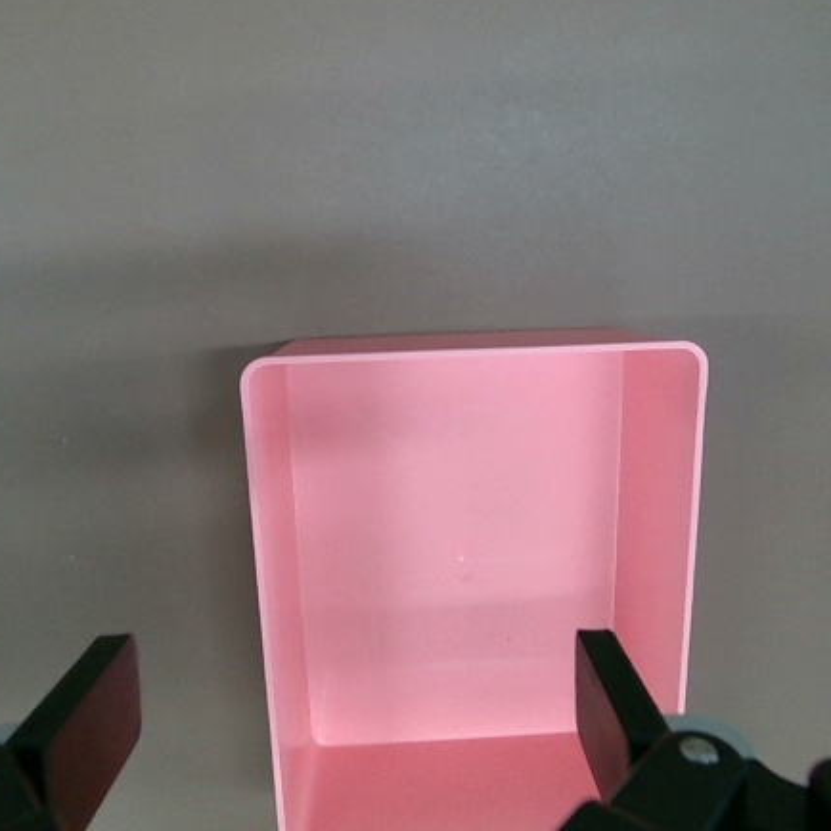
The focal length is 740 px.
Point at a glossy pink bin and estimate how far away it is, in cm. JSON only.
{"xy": [468, 496], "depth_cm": 49.8}
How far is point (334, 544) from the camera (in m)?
0.503
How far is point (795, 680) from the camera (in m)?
0.543
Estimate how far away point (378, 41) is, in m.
0.434
